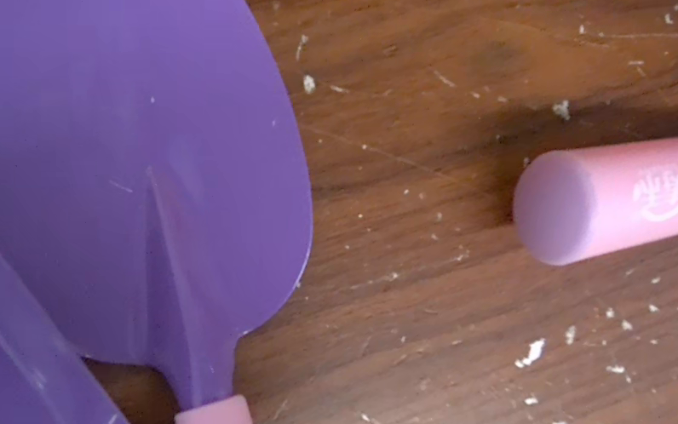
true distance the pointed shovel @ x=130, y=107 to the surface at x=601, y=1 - 13cm
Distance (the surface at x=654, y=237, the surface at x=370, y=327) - 7cm
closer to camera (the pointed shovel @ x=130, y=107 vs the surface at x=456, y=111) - the pointed shovel @ x=130, y=107
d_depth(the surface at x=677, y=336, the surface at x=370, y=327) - 3cm
